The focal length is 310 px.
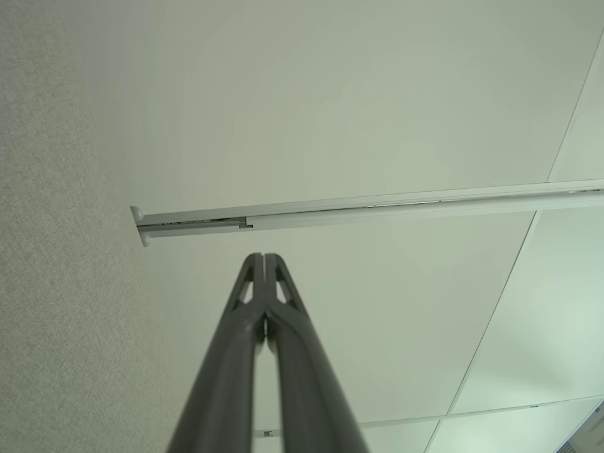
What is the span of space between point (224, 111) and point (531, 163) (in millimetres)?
753

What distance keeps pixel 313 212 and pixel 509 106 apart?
493mm

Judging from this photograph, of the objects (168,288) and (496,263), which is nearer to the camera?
(168,288)

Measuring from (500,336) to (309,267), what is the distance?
2.511 ft

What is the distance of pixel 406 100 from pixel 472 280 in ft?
1.956

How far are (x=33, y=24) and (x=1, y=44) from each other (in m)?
0.056

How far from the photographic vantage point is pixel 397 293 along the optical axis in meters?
0.956

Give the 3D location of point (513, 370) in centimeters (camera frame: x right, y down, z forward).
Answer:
(82.3, 56.3, 122.9)

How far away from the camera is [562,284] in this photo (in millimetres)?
1026

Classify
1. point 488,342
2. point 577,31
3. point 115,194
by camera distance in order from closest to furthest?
1. point 115,194
2. point 577,31
3. point 488,342

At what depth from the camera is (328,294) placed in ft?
2.999

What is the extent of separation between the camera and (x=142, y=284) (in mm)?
361

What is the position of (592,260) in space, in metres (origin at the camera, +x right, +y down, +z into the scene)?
(0.896, 0.107, 0.997)

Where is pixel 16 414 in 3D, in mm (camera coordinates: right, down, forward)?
(-162, 107, 149)

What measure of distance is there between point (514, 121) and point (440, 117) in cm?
18.2

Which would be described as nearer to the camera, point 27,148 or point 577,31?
point 27,148

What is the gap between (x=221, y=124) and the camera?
645mm

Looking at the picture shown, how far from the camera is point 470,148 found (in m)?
0.765

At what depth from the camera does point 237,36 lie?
1.897 ft

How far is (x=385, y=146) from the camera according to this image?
732 millimetres

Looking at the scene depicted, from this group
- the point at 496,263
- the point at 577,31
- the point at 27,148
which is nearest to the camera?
the point at 27,148

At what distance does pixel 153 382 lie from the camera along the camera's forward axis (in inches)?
13.70

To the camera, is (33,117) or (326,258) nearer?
(33,117)
